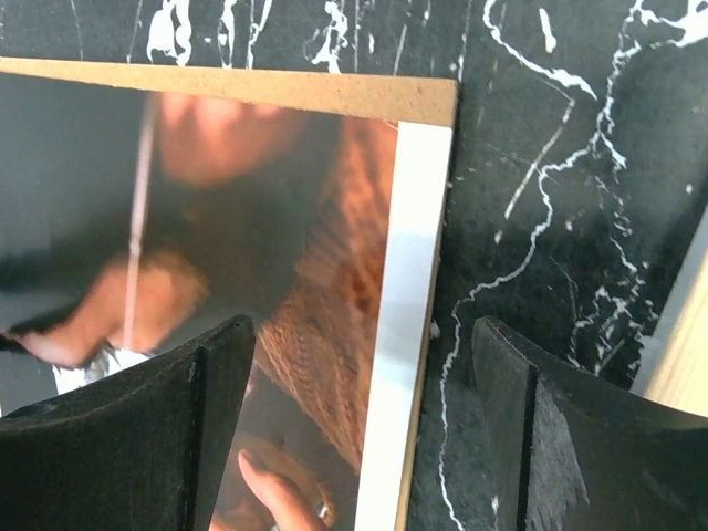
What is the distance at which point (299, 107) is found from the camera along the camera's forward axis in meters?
0.16

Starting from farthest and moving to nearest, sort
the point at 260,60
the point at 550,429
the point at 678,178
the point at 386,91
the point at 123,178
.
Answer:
the point at 123,178, the point at 260,60, the point at 386,91, the point at 678,178, the point at 550,429

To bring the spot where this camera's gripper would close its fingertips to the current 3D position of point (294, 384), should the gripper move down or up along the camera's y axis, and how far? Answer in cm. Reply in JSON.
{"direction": "down", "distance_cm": 2.8}

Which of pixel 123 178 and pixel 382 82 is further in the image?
pixel 123 178

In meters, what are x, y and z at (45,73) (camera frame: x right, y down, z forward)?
(-0.139, -0.087, 0.226)

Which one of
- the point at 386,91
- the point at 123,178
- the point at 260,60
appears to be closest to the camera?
the point at 386,91

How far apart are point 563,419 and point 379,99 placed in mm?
108

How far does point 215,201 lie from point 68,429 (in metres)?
0.14

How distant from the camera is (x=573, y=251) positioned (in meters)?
0.13

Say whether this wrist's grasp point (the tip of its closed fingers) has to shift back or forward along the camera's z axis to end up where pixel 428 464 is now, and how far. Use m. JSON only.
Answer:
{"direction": "forward", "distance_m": 0.024}

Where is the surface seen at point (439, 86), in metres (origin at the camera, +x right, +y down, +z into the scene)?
(0.025, -0.052, 0.138)

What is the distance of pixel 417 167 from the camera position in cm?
14.5

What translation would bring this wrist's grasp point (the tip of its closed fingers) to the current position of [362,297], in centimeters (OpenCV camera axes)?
(0.1, -0.8, 1.6)

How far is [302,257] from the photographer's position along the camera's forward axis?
176 millimetres

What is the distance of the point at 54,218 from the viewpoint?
9.70 inches

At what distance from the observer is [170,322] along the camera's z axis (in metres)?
0.22

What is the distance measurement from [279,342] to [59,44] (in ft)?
0.54

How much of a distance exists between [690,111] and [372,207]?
3.53 inches

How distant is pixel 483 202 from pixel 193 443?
100 mm

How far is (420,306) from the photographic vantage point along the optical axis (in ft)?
0.51

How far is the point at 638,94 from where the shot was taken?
0.380 feet

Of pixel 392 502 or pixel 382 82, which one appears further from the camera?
pixel 392 502

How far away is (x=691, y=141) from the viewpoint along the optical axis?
0.11m

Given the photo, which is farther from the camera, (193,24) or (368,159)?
(193,24)

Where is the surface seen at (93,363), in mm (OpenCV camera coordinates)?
(-137, 52, 260)

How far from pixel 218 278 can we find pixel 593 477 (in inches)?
6.41

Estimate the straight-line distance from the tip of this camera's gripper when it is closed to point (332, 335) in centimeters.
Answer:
2.9
